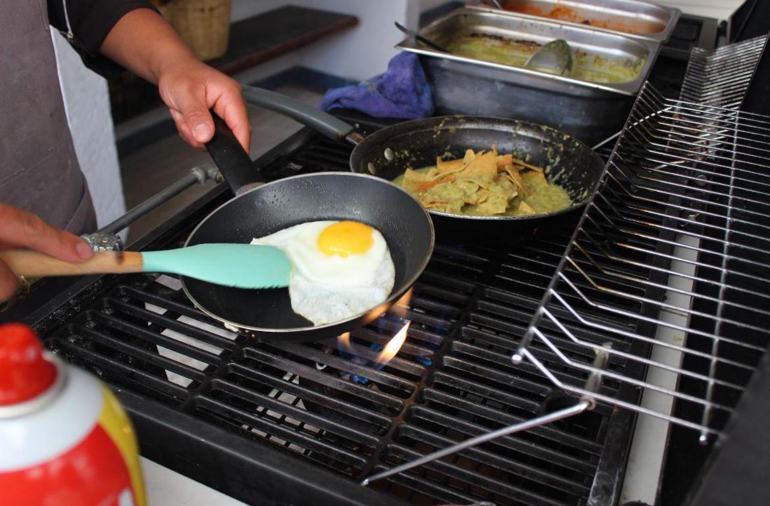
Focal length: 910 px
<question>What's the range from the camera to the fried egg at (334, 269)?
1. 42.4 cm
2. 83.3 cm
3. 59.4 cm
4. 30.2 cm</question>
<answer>2</answer>
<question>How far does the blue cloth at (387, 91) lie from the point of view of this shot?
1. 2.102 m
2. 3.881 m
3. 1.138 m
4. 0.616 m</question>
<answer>3</answer>
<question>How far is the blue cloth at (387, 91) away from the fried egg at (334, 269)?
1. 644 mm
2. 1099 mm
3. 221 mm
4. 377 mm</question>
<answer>4</answer>
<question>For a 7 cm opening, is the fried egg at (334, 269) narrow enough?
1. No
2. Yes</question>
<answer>1</answer>
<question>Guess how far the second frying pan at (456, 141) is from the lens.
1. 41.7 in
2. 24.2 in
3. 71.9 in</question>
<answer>1</answer>
